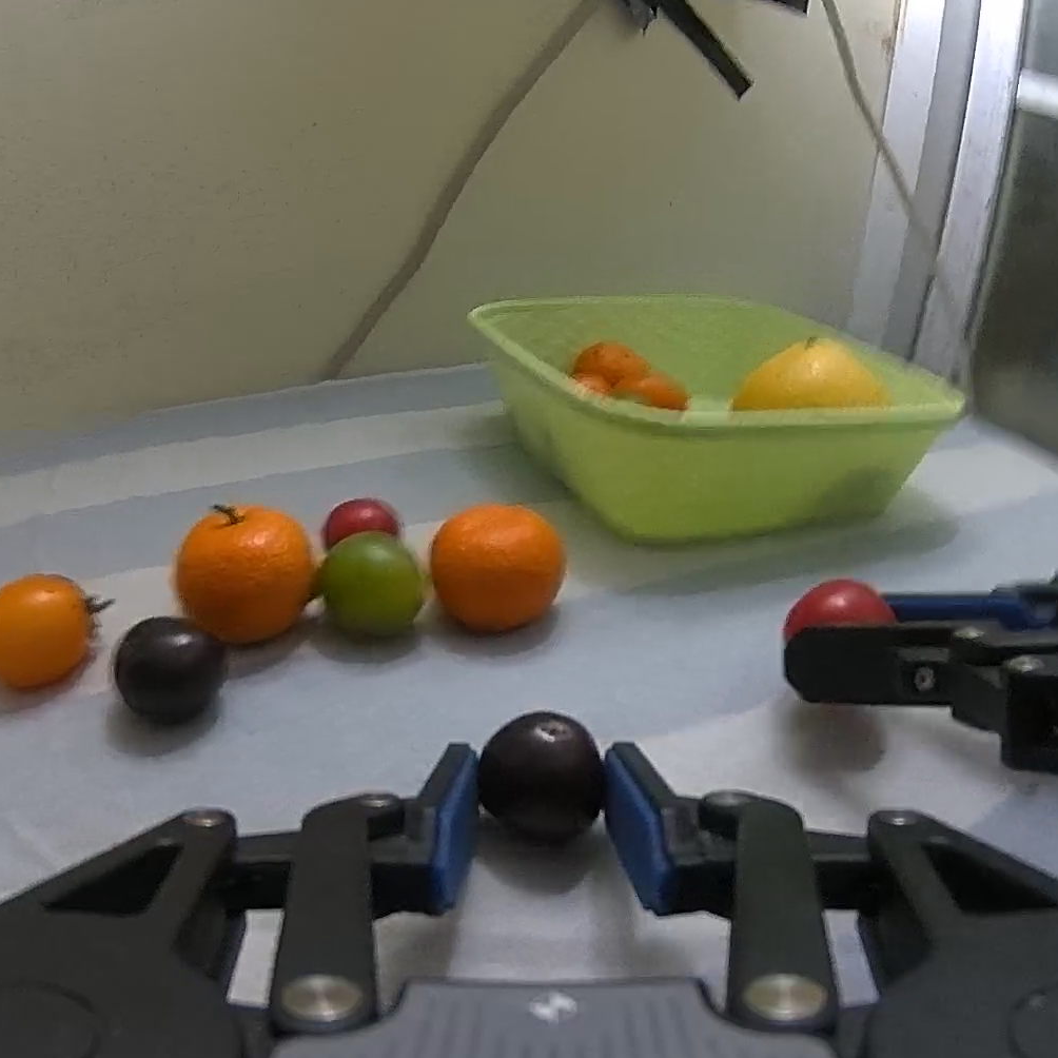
The breadth of the green fruit at (372, 586) is about 30 millimeters.
Of the light green basket at (700, 472) and the small red fruit at (840, 601), the lower depth value goes to the small red fruit.
From the light green basket at (700, 472) to the small red fruit at (840, 601) it is 76 millimeters.
